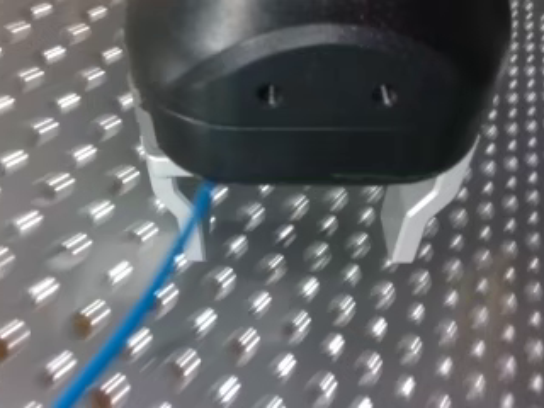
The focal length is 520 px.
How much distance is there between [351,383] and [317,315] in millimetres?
23

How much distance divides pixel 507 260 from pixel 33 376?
0.632ft

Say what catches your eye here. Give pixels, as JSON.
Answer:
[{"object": "cable", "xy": [150, 298]}]

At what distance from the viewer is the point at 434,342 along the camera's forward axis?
0.610ft

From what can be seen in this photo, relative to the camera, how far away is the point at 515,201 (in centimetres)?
25.4

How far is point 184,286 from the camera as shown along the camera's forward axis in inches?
6.05

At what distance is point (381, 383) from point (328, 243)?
50 millimetres

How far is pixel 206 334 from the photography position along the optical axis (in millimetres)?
149

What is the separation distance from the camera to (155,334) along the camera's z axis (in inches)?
5.60

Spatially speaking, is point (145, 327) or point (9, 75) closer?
point (145, 327)

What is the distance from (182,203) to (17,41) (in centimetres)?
8.2

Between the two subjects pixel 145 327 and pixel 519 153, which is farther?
pixel 519 153

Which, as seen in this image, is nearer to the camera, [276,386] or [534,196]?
[276,386]

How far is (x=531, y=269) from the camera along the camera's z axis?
0.23m

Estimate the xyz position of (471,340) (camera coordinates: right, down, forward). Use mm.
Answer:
(75, 51, 195)

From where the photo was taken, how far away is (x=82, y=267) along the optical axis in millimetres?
142

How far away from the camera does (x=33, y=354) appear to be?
0.13 m

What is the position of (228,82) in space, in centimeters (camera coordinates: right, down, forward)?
(-0.6, -1.8, 7.6)
